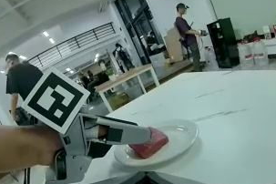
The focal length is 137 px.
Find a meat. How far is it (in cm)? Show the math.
Location: (152, 144)
Opposite edges: (136, 154), (163, 132)
Apparent size = √((163 - 136)² + (154 - 132)²) = 35 px
Real size ≈ 6.3 cm
Distance = focal length × real size / apparent size = 137 × 6.3 / 35 = 24.7 cm
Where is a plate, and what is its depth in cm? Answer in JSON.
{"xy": [185, 136], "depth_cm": 25.2}
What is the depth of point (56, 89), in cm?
15.0
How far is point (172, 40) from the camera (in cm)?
458.4
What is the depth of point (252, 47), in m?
2.234
